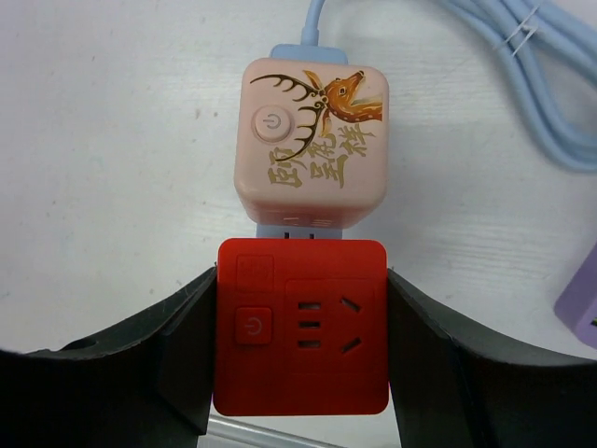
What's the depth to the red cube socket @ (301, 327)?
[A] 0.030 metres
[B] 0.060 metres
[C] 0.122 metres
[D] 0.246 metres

[C]

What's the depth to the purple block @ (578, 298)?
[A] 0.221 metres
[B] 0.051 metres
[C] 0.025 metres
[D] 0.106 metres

[A]

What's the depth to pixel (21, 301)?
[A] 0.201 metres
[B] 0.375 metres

[B]

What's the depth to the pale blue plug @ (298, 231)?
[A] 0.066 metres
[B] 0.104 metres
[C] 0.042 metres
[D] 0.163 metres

[D]

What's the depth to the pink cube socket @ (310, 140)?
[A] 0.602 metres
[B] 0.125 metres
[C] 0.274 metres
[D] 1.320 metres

[B]

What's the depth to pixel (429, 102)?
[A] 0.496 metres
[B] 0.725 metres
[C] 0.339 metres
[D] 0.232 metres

[D]

